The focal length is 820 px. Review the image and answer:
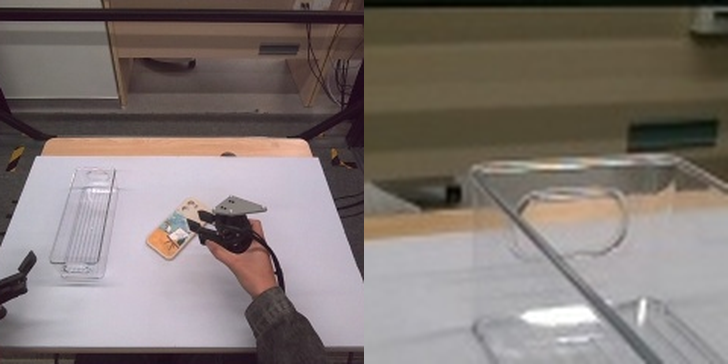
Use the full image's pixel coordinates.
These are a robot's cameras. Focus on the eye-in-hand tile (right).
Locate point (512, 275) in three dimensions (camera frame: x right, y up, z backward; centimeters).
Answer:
(-1.4, -3.8, -32.3)

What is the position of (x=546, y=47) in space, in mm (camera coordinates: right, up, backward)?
(-3, 256, -1574)

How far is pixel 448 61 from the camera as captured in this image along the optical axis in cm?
151.4

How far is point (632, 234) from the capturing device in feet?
1.129

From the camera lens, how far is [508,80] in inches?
61.82

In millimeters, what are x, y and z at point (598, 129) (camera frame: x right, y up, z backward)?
(104, 105, -1677)

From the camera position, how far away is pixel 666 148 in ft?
5.718

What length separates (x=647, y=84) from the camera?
167.6cm

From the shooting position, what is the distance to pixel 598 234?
0.346m

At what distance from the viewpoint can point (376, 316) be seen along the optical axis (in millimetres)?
371

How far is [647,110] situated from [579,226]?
1.365 m

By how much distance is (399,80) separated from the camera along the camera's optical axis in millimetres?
1495

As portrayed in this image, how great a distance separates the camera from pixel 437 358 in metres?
0.337
